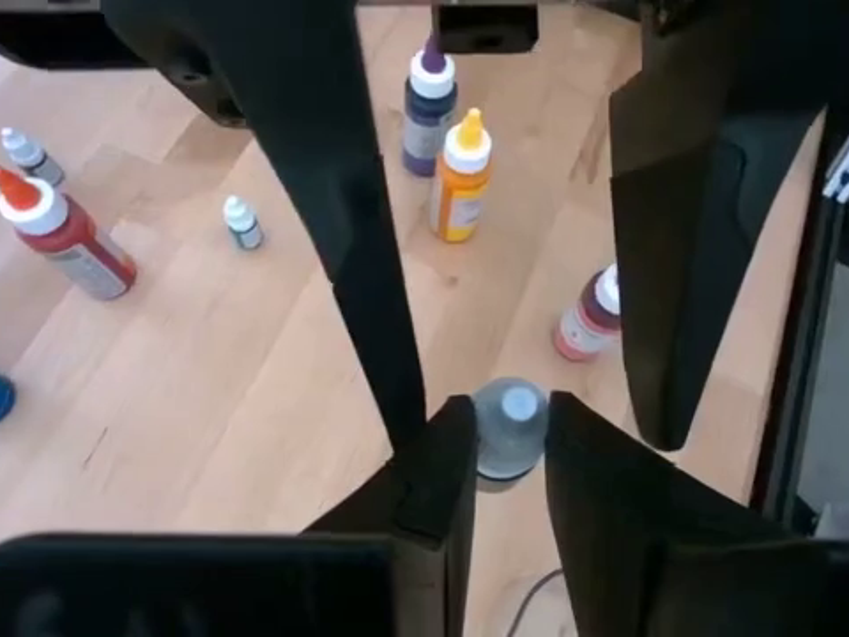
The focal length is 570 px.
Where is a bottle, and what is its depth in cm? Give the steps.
Position in the image: (57, 229)
Edge pixels: (40, 253), (78, 206)
Size in the image = √((78 − 40)² + (253 − 206)²) = 60 px
Actual size ≈ 3.2 cm
Distance = focal length × actual size ÷ size in the image = 570 × 3.2 ÷ 60 = 30.4 cm
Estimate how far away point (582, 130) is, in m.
0.462
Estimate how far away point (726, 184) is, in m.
0.089
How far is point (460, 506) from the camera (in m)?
0.071
